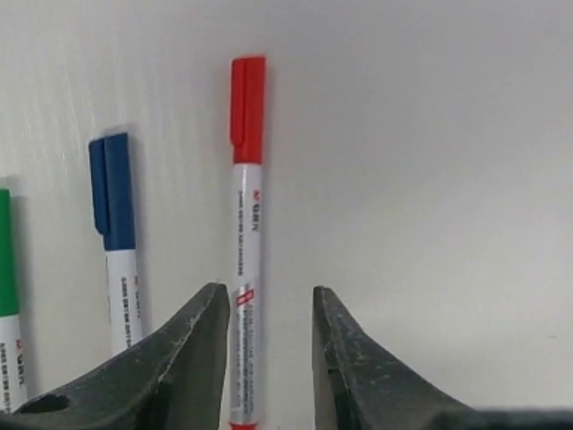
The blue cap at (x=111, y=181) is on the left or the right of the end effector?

left

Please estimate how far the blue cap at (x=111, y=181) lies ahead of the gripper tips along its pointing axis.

2.3 inches

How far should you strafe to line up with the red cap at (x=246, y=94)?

left 0.8 inches

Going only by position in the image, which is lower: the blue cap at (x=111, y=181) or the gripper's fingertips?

the gripper's fingertips

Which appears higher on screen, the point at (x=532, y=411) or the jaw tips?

the jaw tips

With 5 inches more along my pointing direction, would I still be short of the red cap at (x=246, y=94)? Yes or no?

no

